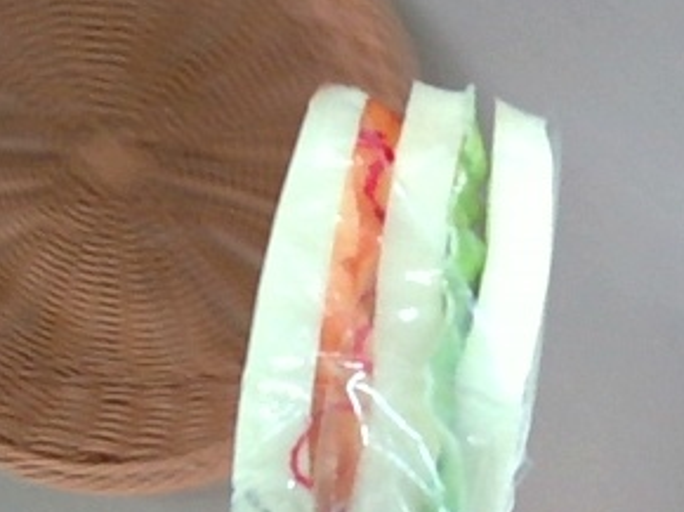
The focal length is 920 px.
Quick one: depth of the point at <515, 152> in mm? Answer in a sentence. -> The point at <515, 152> sits about 156 mm away.
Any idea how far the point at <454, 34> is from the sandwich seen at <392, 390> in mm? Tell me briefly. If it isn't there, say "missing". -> Around 307 mm.
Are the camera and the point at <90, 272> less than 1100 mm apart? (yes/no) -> Yes
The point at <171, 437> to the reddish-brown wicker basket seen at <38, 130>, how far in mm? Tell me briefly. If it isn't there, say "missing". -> Looks like 156 mm.
